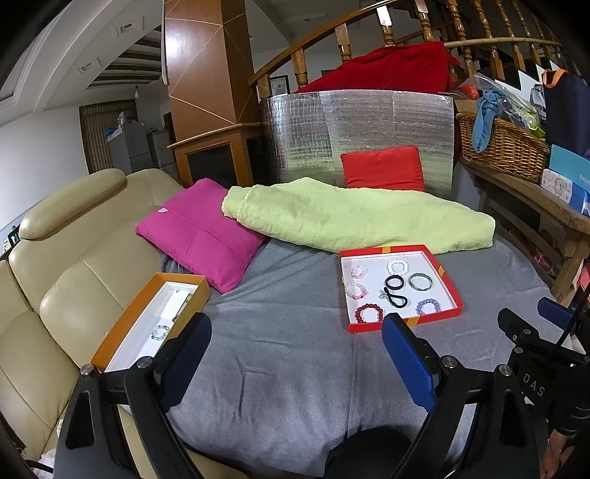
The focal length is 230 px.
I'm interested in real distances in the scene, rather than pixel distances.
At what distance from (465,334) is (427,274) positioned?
20.8cm

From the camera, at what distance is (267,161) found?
46.75 inches

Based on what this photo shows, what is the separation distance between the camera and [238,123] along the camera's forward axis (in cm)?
90.9

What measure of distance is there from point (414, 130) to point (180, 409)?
1.38m

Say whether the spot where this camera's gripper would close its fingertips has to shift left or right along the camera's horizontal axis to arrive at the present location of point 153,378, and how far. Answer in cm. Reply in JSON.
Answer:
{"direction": "left", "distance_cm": 5.3}

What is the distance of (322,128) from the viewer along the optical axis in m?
1.02

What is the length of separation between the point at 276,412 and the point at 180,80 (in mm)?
1355

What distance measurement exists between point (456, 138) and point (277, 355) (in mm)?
1239

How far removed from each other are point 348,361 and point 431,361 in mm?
343

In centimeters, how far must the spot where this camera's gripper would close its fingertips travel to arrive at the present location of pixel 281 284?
45.8

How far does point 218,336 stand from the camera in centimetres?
46.6

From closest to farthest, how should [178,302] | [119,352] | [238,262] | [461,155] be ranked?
[119,352] < [178,302] < [238,262] < [461,155]

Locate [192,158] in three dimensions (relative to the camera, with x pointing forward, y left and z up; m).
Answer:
(1.029, 0.533, 0.493)

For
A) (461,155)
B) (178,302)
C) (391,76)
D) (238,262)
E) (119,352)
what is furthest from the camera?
(461,155)

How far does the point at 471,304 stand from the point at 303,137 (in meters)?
1.05

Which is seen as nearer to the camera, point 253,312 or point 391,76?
point 253,312

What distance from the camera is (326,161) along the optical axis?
113.0 cm

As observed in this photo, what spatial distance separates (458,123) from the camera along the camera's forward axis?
2.491 feet

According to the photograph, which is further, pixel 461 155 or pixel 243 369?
pixel 461 155

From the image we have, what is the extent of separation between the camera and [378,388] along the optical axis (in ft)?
1.03

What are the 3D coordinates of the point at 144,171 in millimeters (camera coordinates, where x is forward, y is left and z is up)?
(888, 740, 401)

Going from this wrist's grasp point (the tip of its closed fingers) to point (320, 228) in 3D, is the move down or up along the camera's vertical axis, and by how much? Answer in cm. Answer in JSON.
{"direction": "up", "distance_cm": 10.3}

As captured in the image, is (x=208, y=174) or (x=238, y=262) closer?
(x=238, y=262)

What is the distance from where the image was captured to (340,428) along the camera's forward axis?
10.89 inches

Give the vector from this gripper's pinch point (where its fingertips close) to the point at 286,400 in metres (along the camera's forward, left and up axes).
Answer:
(0.199, 0.013, -0.219)

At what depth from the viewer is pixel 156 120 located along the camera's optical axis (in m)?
3.58

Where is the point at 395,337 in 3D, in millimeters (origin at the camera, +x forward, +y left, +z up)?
(99, -50, -42)
